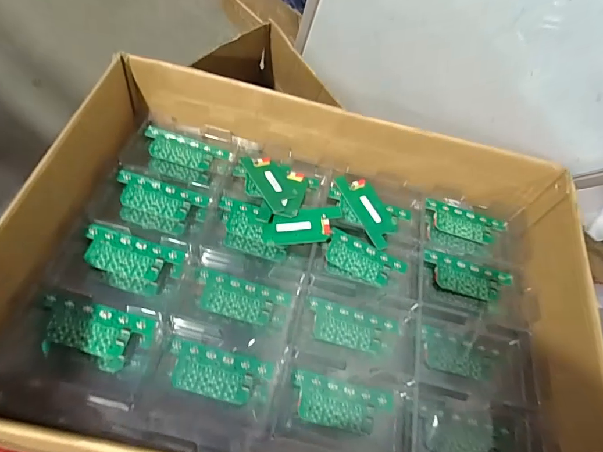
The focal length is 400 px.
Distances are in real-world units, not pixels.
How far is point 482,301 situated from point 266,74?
31.45 inches

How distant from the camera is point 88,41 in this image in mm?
1238

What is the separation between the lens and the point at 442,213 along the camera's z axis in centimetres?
64.3

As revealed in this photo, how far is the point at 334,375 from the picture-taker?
1.657 feet

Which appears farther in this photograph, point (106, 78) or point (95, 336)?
point (106, 78)

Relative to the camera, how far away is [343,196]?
24.88 inches

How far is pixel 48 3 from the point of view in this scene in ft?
4.008

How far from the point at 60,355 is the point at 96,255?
127mm

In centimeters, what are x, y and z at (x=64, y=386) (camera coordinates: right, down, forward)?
(-28.1, 19.1, 46.8)

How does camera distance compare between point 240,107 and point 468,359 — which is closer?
point 468,359

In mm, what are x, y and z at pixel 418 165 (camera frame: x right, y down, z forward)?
(189, -97, 637)

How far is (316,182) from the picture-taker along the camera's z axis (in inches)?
25.59

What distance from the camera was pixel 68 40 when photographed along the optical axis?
123.1cm

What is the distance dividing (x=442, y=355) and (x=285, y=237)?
0.270m

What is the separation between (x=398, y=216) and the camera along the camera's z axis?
636 millimetres

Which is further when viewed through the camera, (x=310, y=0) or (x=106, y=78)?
(x=310, y=0)

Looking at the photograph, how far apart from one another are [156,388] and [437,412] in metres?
0.353

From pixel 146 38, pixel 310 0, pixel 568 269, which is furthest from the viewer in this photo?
pixel 146 38

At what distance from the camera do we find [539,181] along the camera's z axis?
0.609m

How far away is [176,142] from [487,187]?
0.518 meters

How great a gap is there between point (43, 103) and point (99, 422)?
1.091 meters

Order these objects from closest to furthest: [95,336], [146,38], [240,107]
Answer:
[95,336] → [240,107] → [146,38]

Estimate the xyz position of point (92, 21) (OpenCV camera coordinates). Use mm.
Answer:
(-656, -642, 1237)
